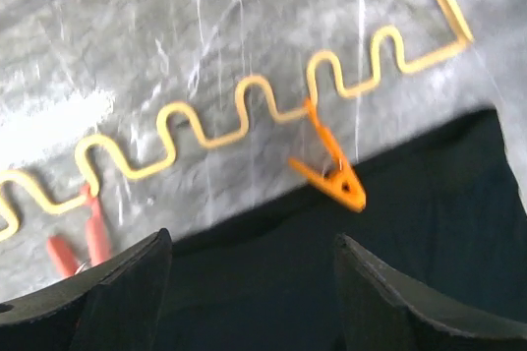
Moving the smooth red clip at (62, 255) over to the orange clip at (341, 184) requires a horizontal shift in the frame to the right.
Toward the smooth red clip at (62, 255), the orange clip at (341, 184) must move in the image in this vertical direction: down.
